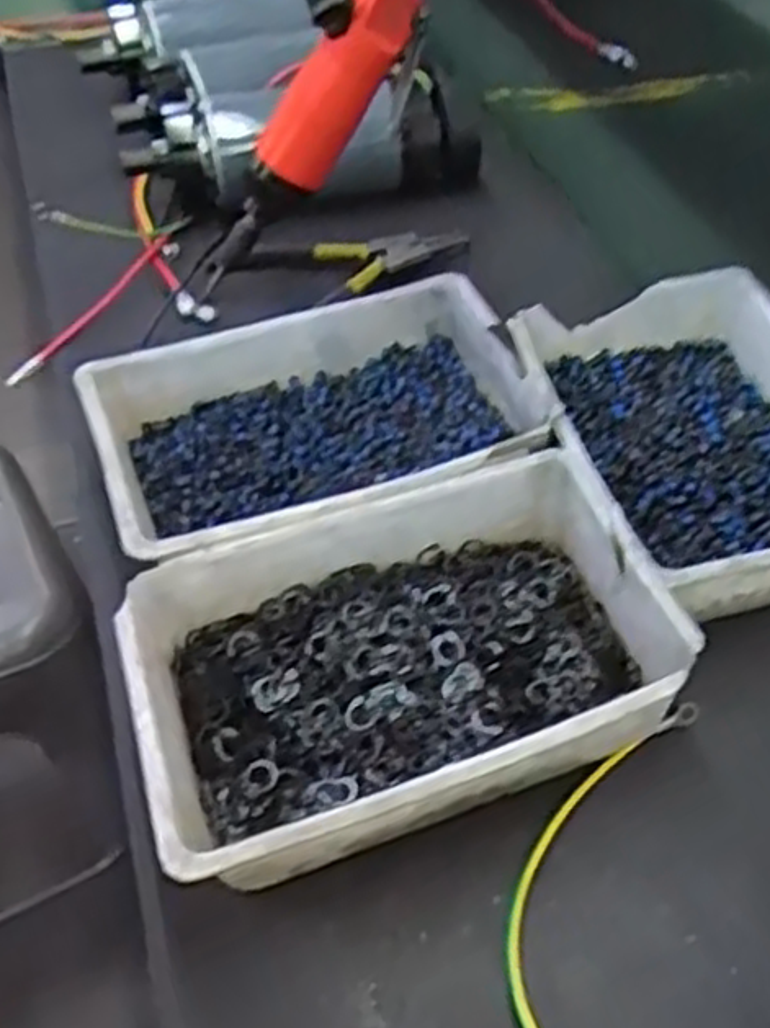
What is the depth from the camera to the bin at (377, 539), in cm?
43.3
